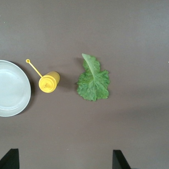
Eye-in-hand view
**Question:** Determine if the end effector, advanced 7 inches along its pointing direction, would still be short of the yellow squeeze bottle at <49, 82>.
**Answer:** Yep

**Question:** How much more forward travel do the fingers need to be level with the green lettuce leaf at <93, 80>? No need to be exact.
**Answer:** Still 15 inches.

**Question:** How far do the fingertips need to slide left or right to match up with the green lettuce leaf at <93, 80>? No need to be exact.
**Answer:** Looks like 3 inches to the right.

